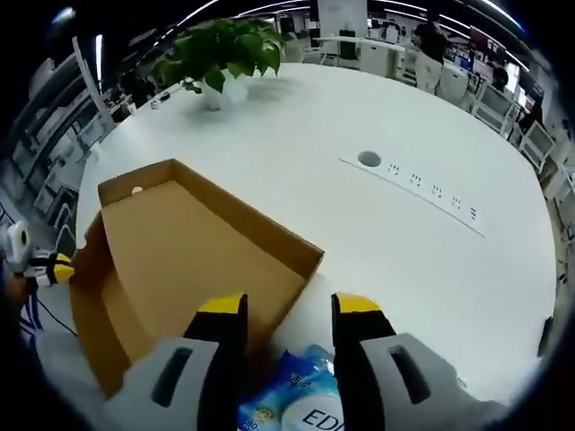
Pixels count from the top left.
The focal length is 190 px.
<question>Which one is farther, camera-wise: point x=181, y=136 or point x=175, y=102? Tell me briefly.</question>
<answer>My answer is point x=175, y=102.</answer>
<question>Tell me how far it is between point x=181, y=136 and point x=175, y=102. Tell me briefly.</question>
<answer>Straight line: 0.478 m.</answer>
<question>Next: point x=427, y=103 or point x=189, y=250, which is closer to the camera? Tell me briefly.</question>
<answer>Point x=189, y=250 is nearer the lens.</answer>
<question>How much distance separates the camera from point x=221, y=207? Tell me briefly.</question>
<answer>It's roughly 0.231 m from the lens.</answer>
